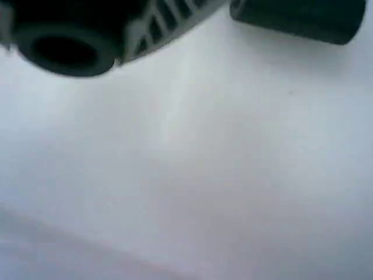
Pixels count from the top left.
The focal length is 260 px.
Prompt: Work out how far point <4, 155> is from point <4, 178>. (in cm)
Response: About 1.6cm

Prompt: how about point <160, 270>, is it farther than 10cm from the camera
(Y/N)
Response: Y

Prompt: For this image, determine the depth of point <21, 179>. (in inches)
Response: About 6.9in

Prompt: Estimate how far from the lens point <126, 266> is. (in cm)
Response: About 18.7cm

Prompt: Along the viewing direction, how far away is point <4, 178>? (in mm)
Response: About 176mm

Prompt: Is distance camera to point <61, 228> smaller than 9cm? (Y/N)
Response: N

